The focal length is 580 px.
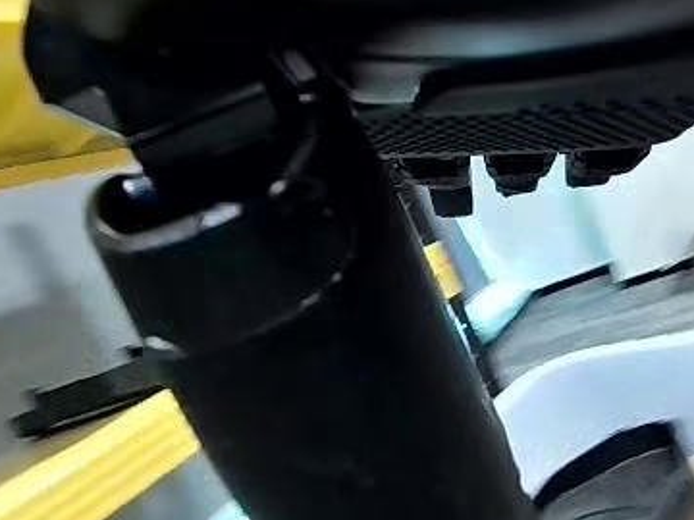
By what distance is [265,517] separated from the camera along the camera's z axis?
7.1cm

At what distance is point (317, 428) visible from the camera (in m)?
0.065

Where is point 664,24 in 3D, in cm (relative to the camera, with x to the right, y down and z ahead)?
(2.9, -2.2, 5.1)

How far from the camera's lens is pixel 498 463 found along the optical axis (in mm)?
72

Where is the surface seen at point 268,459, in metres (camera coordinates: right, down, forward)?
(-0.009, 0.023, 0.067)

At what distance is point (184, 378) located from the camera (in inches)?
2.61

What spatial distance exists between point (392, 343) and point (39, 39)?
0.046 metres

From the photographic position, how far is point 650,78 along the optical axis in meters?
0.058

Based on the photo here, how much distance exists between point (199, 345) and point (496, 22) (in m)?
0.043

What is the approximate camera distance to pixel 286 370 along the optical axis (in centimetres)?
6.3

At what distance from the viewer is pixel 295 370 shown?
0.063 metres

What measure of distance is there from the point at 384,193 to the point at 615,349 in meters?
0.411

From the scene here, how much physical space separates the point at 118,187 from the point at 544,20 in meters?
0.046

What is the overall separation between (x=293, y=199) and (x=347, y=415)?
0.024 metres

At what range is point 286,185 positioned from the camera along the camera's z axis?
0.060 metres

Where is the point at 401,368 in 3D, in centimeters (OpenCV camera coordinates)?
(0.6, 1.2, 6.5)

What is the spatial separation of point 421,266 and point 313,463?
0.026 meters

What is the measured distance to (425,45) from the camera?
59 millimetres
